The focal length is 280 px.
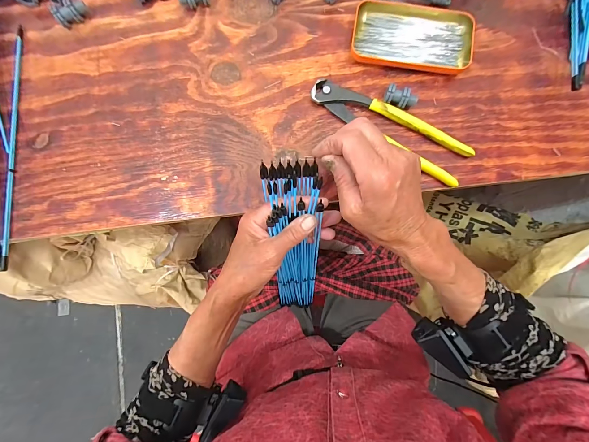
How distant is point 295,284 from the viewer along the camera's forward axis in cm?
45.0

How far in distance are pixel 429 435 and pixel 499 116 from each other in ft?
1.183

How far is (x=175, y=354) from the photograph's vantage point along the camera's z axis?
30.8 centimetres

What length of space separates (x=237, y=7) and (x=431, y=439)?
1.686 ft

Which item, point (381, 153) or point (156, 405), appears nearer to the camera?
point (381, 153)

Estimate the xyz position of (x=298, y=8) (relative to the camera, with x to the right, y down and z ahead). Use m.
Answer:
(0.006, -0.281, 0.374)

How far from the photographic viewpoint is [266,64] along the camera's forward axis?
14.31 inches

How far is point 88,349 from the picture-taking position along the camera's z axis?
1080 mm

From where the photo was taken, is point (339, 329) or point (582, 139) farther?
point (339, 329)

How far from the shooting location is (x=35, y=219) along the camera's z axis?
0.343 meters

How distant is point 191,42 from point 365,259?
1.425 ft

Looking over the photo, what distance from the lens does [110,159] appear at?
353 millimetres

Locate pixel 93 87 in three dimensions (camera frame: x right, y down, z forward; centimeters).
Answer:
(-25.8, -17.2, 36.3)

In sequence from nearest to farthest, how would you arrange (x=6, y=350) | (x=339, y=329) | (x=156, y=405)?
(x=156, y=405), (x=339, y=329), (x=6, y=350)

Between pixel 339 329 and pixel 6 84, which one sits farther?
pixel 339 329

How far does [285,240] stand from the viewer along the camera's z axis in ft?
0.971

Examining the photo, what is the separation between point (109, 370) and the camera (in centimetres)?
108.6

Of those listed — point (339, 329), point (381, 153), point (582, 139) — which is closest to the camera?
point (381, 153)

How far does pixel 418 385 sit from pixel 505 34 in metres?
0.454

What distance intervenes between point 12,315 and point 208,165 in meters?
1.351

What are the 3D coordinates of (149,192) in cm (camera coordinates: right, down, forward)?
(-17.7, -3.4, 34.5)

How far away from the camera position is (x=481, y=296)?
275 millimetres

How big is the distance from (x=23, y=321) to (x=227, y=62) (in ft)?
4.599
